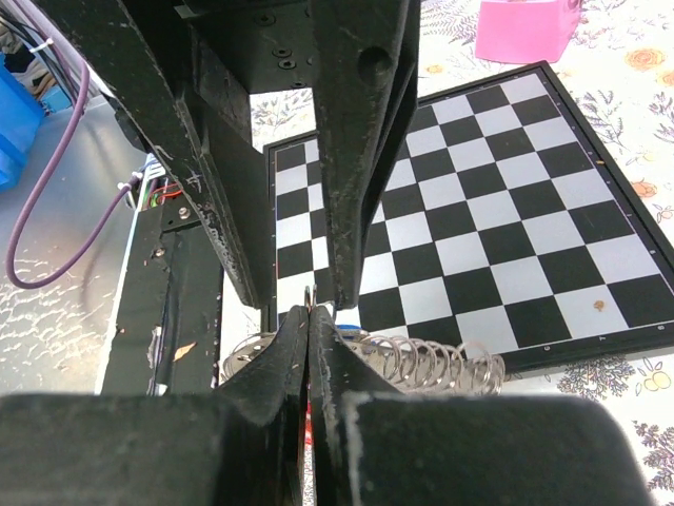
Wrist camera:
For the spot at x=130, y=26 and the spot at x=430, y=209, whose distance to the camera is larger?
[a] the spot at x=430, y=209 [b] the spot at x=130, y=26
a
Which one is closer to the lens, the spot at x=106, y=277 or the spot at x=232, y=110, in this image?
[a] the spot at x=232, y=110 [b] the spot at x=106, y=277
a
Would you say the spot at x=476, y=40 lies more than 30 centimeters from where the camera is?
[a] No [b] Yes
b
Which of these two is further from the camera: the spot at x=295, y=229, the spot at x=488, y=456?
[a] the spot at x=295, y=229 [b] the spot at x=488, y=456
a
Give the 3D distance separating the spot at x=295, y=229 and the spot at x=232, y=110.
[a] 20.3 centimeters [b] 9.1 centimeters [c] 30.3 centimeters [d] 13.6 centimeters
c
